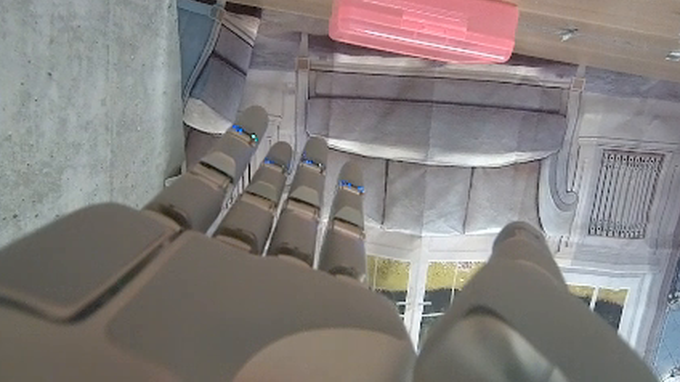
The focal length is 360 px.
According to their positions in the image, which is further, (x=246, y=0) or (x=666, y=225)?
(x=666, y=225)

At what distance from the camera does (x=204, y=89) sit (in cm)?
72.0

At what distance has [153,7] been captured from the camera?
2.176 feet

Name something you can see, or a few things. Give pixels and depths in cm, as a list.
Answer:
- pink box (420, 15): 36.8 cm

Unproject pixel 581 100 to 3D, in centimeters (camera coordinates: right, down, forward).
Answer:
(54.2, -18.8, 77.3)

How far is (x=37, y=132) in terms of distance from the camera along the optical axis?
447 mm

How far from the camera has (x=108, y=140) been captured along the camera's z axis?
591mm

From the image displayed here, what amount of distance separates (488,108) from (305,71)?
40.5cm

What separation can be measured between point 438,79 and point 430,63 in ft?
0.119

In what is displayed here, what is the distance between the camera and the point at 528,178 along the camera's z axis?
815 millimetres

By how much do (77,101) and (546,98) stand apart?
87.6 cm

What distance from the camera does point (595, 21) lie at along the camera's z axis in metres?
0.397

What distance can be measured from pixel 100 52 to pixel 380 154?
538mm

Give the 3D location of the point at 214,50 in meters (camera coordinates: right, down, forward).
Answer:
(-0.256, -0.266, 0.728)

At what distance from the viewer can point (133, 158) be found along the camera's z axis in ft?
2.215

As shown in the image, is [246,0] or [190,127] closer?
[246,0]

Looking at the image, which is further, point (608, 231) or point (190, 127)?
point (608, 231)

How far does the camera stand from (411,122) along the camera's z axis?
2.555 ft
